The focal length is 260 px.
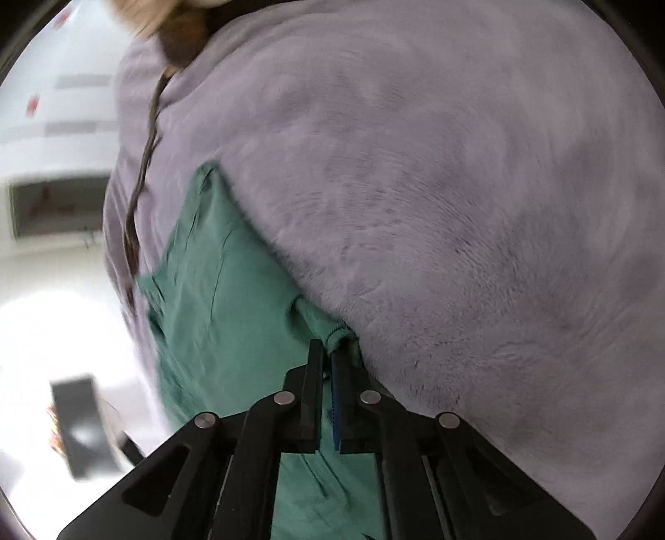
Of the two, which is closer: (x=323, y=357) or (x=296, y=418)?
(x=296, y=418)

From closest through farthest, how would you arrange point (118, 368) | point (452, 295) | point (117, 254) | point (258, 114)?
point (452, 295), point (258, 114), point (117, 254), point (118, 368)

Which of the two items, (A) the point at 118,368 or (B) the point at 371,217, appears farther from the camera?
(A) the point at 118,368

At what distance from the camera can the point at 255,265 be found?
136 millimetres

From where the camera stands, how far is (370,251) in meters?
0.095

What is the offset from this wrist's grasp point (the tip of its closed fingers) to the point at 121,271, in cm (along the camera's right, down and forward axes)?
(-63.6, -6.8, 48.2)

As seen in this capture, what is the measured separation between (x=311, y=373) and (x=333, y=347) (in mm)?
17

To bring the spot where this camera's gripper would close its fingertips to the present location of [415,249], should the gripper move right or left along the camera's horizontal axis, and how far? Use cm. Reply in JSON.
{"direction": "right", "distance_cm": 2.9}

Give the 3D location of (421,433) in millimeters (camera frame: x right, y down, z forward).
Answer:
(28, 45, 62)

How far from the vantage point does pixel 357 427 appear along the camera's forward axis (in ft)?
0.222

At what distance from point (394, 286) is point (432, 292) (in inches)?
0.57

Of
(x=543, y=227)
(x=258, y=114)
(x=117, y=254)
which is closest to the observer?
(x=543, y=227)

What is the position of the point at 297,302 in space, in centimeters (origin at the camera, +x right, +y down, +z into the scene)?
(-1.4, 1.0, 12.0)

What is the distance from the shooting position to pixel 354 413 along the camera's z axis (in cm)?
7.3

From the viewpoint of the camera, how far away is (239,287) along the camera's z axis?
146mm

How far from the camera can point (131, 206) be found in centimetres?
44.5

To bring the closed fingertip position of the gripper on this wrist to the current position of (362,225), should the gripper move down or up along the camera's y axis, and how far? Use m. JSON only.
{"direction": "up", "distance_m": 0.058}

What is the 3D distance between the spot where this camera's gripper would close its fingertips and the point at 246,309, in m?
0.053

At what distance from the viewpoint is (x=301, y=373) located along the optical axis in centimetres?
9.4

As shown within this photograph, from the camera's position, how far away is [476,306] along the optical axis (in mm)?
70

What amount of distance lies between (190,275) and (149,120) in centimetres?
42.2

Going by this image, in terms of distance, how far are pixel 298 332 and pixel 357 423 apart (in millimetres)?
59

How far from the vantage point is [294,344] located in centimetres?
12.1

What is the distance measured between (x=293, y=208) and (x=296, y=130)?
0.140 ft

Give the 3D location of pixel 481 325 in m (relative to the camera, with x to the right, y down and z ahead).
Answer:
(0.049, 0.014, 0.069)

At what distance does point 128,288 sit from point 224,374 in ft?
2.340

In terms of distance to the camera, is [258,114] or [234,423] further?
[258,114]
